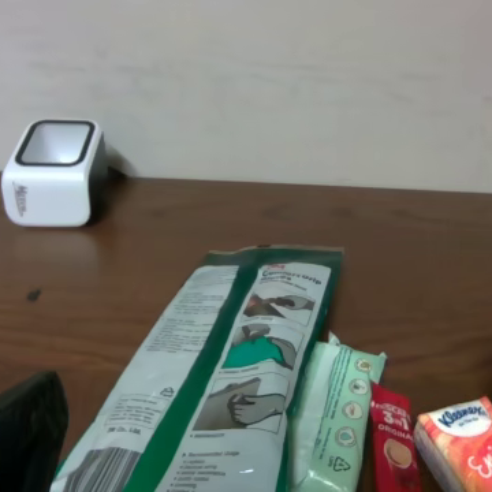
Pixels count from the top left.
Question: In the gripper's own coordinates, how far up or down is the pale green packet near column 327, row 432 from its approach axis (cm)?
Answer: 13.7 cm down.

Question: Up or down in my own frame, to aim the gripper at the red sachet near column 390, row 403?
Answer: Down.

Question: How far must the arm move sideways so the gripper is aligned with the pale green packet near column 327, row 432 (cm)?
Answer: 2.6 cm right.

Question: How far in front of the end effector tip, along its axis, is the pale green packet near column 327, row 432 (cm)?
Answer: 11.8 cm.

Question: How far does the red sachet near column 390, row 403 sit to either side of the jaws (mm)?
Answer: 70 mm right.

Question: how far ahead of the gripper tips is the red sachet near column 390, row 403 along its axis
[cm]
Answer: 14.8 cm.

